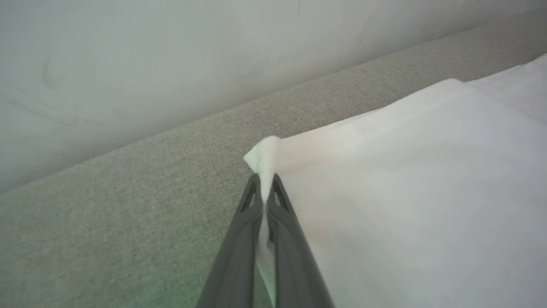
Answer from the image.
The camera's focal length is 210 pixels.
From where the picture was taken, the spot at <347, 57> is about 27.5 centimetres away.
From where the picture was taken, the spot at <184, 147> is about 14.8 centimetres away.
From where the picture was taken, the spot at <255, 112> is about 17.0 centimetres away.
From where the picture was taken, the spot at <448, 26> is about 30.0 centimetres away.
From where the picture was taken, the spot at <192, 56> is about 19.0 centimetres away.
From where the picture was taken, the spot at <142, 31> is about 15.5 centimetres away.
